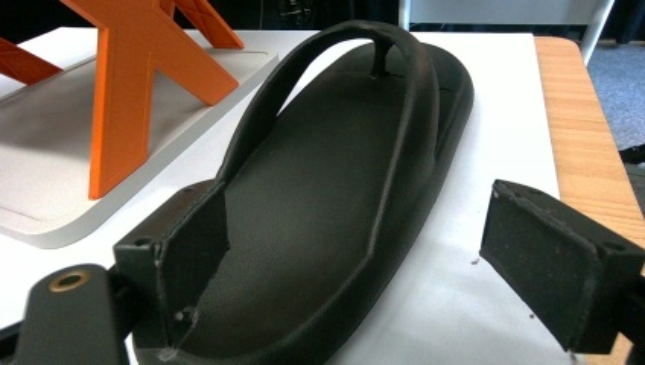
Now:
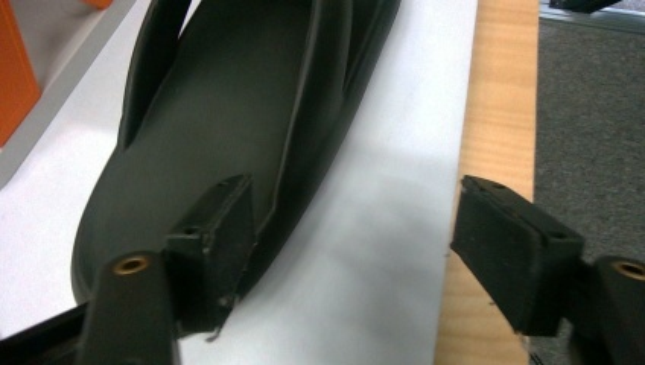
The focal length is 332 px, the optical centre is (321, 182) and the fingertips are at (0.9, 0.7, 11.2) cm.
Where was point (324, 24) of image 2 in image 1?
[420, 92]
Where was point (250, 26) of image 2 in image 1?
[339, 113]
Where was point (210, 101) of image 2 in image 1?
[300, 165]
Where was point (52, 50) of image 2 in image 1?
[163, 132]
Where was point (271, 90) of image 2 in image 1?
[359, 160]
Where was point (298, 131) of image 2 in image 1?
[397, 179]
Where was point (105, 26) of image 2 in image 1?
[209, 119]
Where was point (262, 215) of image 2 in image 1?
[356, 259]
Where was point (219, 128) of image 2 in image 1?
[308, 187]
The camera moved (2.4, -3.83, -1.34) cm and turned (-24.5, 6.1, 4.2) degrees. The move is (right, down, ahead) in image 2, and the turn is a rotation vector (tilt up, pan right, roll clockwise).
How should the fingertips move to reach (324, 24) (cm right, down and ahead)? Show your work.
Same point in image 1: (420, 92)
Lens distortion: small
With the camera's turn undone = (420, 92) rotated by (24.5, -6.1, -4.2) degrees = (388, -96)
Disparity in y = -96 - 24 = -120 px
Pixels from centre = -96 - 182 = -278 px
Depth = (focal length × move down - pixels from centre × move ahead) / disparity = (332 × (-3.83) - (-278) × (-1.34)) / (-120) = (-1271.56 - 372.52) / (-120) = -1644.08 / (-120) = 13.7 cm
Right of the camera = (x - centre x) × depth / focal length = (324 - 321) × 13.7 / 332 = 0.1 cm
Down from the camera = (y - centre y) × depth / focal length = (24 - 182) × 13.7 / 332 = -6.5 cm
From the fingertips = (right, down, depth) - fingertips = (0.1, -6.5, 13.7) - (0.9, 0.7, 11.2) = (-0.8, -7.2, 2.5) cm
Between the fingers? no
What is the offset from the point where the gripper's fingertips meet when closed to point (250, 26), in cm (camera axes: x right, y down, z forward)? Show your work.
Same point in image 1: (339, 113)
Lens distortion: small
With the camera's turn undone = (339, 113) rotated by (24.5, -6.1, -4.2) degrees = (291, -62)
Disparity in y = -62 - 26 = -88 px
Pixels from centre = -62 - 182 = -244 px
Depth = (focal length × move down - pixels from centre × move ahead) / disparity = (332 × (-3.83) - (-244) × (-1.34)) / (-88) = (-1271.56 - 326.96) / (-88) = -1598.52 / (-88) = 18.2 cm
Right of the camera = (x - centre x) × depth / focal length = (250 - 321) × 18.2 / 332 = -3.9 cm
Down from the camera = (y - centre y) × depth / focal length = (26 - 182) × 18.2 / 332 = -8.6 cm
From the fingertips = (right, down, depth) - fingertips = (-3.9, -8.6, 18.2) - (0.9, 0.7, 11.2) = (-4.8, -9.3, 7.0) cm
Between the fingers? no
